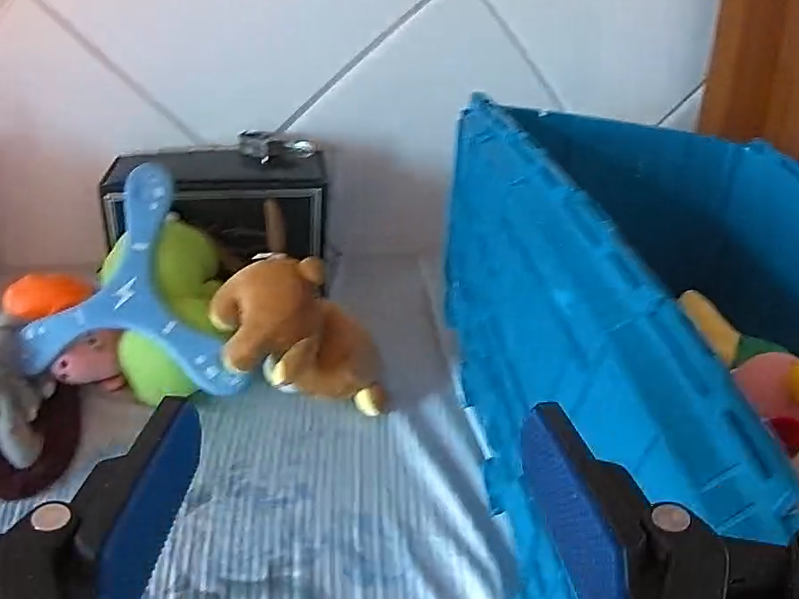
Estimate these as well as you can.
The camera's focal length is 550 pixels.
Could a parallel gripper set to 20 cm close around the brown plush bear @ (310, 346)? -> yes
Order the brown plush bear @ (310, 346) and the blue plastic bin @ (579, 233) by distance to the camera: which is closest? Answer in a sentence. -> The blue plastic bin is closer to the camera.
